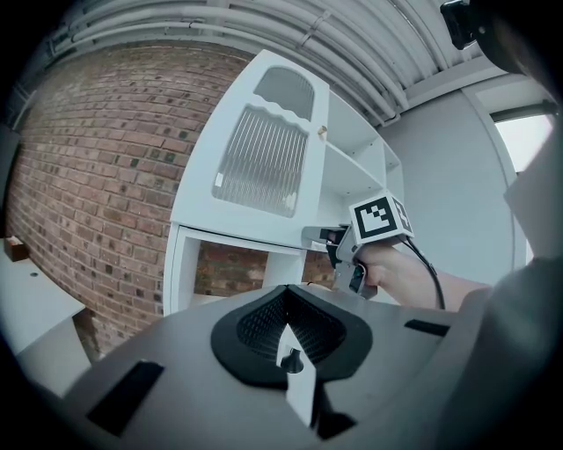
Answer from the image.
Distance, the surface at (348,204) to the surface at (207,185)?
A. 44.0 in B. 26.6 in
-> B. 26.6 in
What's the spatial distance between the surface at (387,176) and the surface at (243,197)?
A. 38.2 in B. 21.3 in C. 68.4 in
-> A. 38.2 in
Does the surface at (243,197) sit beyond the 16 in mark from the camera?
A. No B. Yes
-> A. No
